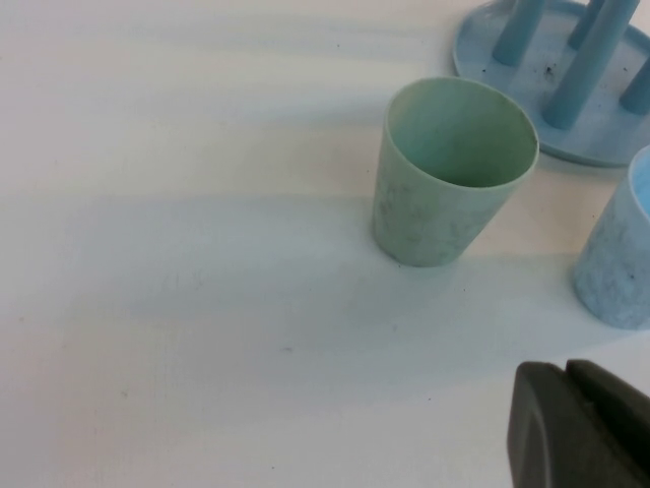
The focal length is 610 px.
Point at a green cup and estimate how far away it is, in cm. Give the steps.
Pixel: (451, 174)
Edge pixels: (374, 237), (499, 92)
Size in the image = sqrt((499 - 374)**2 + (237 - 92)**2) = 191 px
Physical size ~ 10.8 cm
Depth = focal length * physical size / size in the image = 610 * 10.8 / 191 = 34.5 cm
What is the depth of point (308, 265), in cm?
36.0
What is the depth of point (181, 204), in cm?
37.4
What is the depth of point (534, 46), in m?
0.52
